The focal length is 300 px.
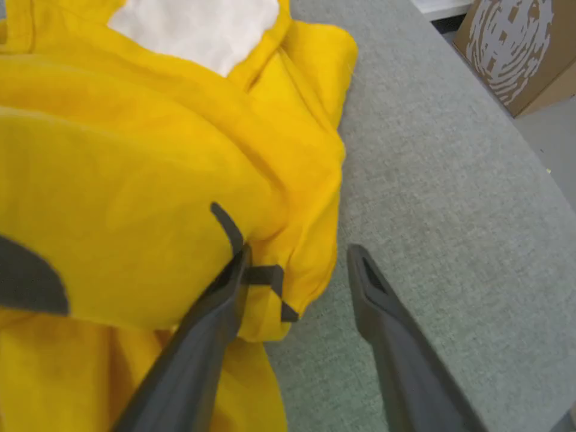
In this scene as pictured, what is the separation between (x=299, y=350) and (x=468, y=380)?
0.070m

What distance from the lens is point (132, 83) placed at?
0.364 feet

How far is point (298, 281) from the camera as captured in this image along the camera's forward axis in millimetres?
104

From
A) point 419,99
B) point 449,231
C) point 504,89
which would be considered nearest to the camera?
point 449,231

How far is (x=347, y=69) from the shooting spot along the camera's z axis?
143 millimetres

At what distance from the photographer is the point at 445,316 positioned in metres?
0.121

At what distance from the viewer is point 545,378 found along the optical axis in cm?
11.9

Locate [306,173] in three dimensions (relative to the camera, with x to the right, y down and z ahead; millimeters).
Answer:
(7, -16, 112)

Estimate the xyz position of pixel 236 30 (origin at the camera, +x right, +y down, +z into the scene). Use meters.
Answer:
(-0.023, -0.083, 0.132)

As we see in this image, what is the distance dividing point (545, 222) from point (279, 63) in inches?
5.97

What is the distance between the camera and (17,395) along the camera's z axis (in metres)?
0.078

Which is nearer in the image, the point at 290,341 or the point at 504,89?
the point at 290,341

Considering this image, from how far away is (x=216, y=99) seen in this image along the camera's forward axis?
0.118 meters

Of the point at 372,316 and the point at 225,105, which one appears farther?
the point at 225,105

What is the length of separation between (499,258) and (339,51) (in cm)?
12.3

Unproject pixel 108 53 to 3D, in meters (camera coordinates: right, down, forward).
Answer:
(-0.077, -0.069, 0.126)

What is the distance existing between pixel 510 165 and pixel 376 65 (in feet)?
0.299

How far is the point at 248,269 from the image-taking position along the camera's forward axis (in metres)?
0.099

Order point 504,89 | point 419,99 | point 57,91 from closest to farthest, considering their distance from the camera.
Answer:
point 57,91, point 419,99, point 504,89

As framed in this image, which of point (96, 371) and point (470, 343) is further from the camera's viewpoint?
point (470, 343)

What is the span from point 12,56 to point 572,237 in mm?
264

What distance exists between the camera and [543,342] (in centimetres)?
12.3

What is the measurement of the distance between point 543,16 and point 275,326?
0.697 metres
